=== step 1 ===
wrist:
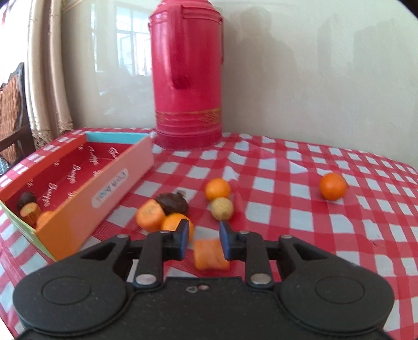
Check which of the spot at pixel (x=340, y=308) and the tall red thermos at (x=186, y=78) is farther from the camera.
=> The tall red thermos at (x=186, y=78)
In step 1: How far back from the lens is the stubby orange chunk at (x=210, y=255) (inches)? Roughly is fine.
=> 6 inches
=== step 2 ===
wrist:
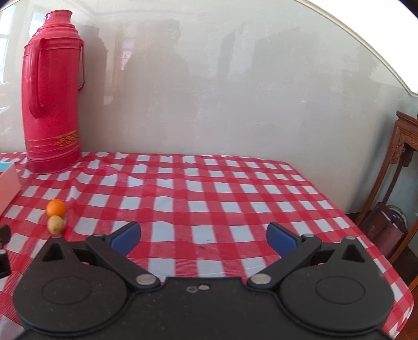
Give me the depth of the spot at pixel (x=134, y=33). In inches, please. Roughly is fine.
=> 14 inches
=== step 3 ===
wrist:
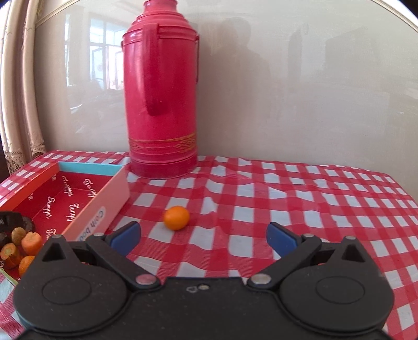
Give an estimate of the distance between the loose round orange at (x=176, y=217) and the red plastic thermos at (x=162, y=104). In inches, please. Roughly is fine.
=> 7 inches
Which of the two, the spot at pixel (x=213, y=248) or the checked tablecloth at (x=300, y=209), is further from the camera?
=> The checked tablecloth at (x=300, y=209)
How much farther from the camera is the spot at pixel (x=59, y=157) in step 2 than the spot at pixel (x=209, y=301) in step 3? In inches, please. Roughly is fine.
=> 11 inches
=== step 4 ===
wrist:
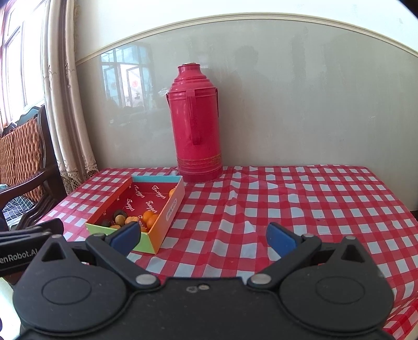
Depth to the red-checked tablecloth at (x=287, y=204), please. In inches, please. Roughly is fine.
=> 18 inches
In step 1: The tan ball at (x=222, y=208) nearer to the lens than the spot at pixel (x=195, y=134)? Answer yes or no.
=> Yes
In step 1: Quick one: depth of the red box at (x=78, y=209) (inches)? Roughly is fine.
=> 7 inches
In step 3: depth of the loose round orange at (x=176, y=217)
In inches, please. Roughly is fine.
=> 9 inches
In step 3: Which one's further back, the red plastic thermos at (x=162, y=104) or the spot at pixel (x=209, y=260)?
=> The red plastic thermos at (x=162, y=104)
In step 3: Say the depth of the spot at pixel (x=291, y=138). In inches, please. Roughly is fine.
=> 17 inches
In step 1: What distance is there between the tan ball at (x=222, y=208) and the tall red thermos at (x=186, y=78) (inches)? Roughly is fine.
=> 9 inches
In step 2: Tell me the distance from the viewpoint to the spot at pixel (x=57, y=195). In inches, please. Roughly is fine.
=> 11 inches
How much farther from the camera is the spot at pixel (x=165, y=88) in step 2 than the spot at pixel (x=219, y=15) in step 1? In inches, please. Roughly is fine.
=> 6 inches
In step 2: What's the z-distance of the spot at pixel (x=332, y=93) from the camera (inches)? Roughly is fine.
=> 20 inches
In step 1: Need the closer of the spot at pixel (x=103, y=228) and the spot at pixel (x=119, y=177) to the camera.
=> The spot at pixel (x=103, y=228)
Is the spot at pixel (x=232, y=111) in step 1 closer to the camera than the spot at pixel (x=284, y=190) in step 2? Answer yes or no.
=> No
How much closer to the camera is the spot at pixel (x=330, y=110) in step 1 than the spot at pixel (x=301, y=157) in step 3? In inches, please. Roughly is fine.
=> 3 inches
